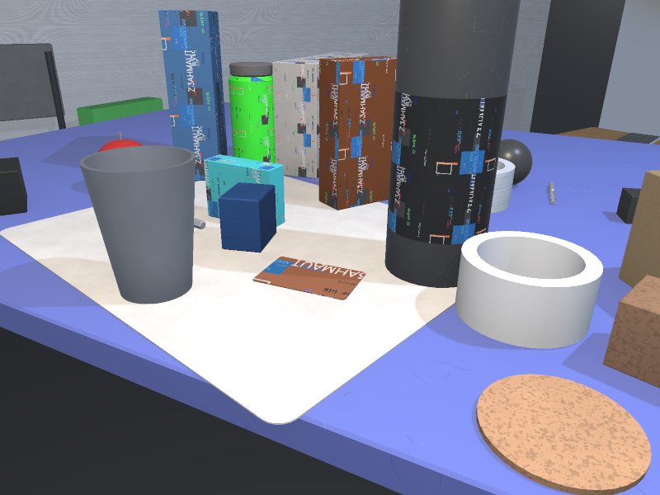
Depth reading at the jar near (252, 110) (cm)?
70.4 cm.

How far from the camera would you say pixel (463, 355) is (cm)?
35.7 cm.

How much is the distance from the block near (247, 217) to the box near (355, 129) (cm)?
18.0 cm.

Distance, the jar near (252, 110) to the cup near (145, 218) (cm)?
36.4 cm.

